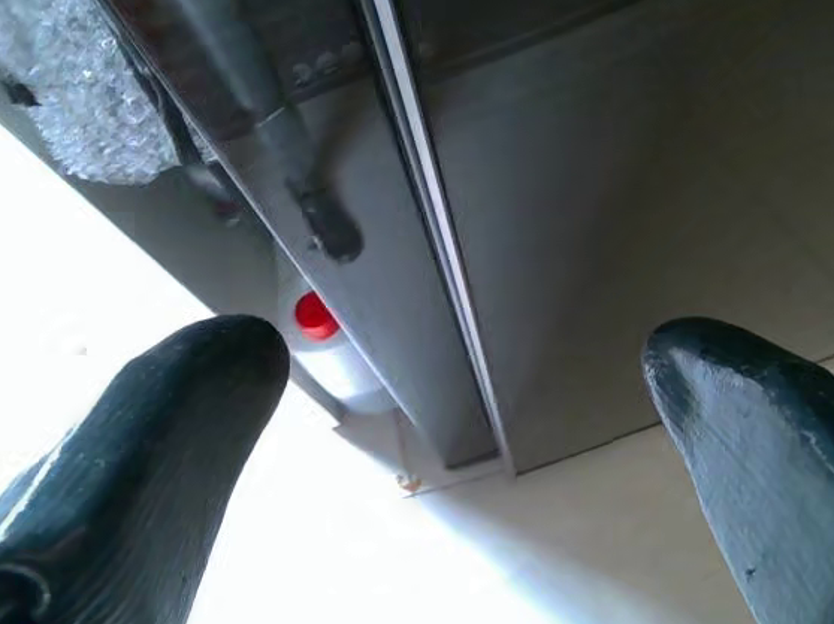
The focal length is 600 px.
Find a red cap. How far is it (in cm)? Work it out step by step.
Position in the image: (317, 321)
Edge pixels: (299, 300), (328, 338)
Size in the image = √((328 - 299)² + (338 - 300)²) = 48 px
True size ≈ 4.9 cm
Distance from the camera = focal length × true size / size in the image = 600 × 4.9 / 48 = 61.2 cm
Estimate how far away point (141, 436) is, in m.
0.06
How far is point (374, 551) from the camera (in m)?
0.74
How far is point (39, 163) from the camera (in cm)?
29.3
